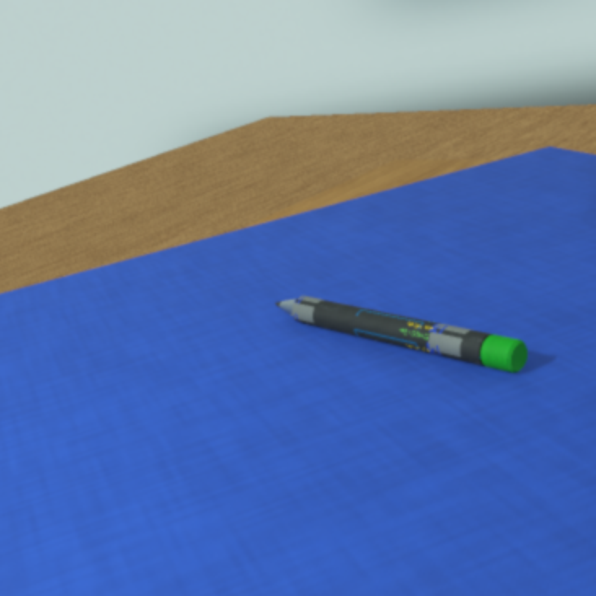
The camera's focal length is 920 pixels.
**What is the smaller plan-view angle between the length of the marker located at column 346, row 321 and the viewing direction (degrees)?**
~39 degrees.

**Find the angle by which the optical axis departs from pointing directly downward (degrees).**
~71 degrees.

